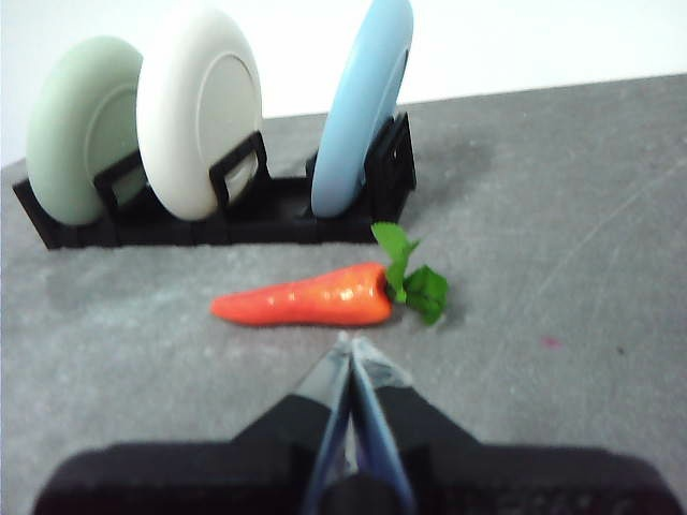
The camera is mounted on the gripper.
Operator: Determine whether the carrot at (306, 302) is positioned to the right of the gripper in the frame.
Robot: no
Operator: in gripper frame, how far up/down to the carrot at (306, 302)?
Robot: It's 7.6 centimeters down in the gripper's frame.
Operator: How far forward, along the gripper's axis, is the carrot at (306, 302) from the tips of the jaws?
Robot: Still 18.1 centimeters.
